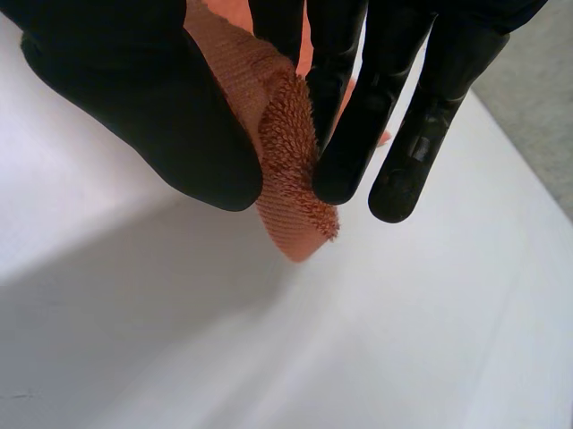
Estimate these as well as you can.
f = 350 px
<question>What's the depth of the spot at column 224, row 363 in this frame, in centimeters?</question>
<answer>about 20.9 cm</answer>
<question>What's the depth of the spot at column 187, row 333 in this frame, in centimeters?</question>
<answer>about 20.4 cm</answer>
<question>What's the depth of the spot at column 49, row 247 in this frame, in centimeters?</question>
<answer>about 18.5 cm</answer>
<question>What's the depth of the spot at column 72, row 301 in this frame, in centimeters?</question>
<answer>about 18.3 cm</answer>
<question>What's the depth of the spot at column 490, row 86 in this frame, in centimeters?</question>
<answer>about 60.0 cm</answer>
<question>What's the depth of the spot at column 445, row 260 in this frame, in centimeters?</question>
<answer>about 36.1 cm</answer>
